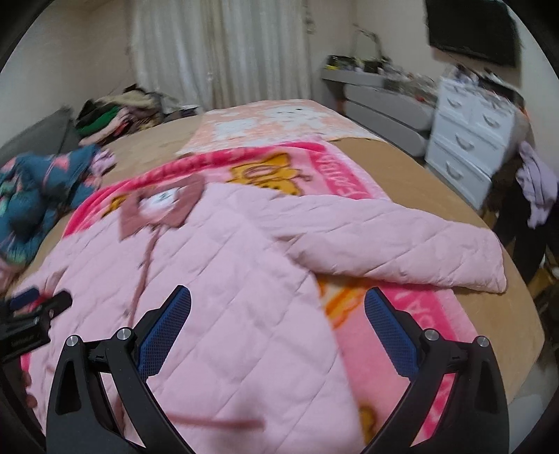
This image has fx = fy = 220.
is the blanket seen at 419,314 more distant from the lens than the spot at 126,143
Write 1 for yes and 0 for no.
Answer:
0
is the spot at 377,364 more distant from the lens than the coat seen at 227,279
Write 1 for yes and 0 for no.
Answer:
0
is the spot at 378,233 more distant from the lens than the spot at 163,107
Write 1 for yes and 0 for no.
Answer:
0
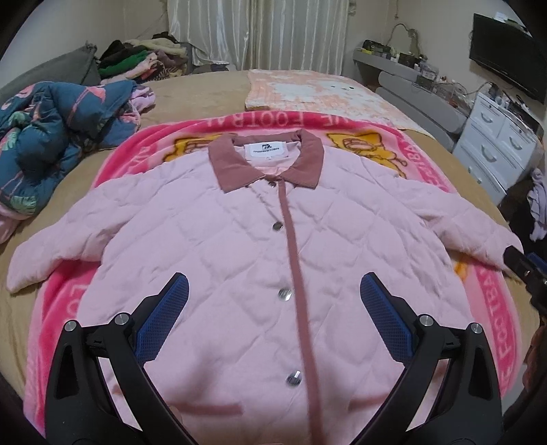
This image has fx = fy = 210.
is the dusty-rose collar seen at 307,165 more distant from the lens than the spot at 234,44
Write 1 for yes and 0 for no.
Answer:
0
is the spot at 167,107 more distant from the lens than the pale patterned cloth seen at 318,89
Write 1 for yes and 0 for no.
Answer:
0
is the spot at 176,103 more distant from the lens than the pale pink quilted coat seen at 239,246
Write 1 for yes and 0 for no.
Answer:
1
